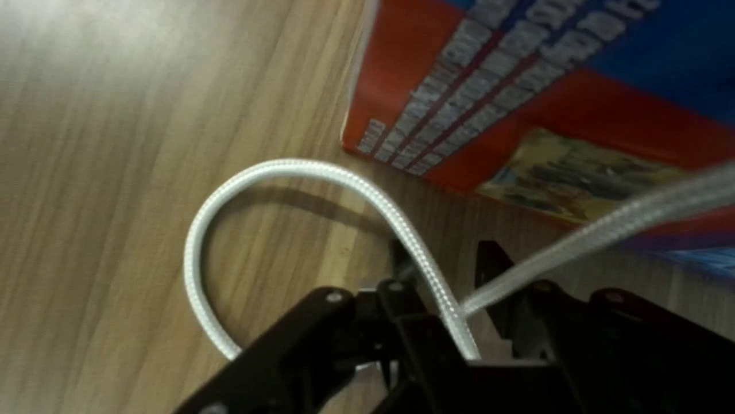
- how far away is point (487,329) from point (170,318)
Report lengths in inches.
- Around 5.1 in, point to point.
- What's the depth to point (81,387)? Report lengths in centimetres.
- About 15.4 cm.
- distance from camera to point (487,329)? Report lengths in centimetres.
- 18.4 cm from the camera.
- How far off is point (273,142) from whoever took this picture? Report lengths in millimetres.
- It's about 173 mm away.
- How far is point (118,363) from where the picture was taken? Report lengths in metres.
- About 0.157 m from the camera.
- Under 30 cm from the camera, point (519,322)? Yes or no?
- Yes
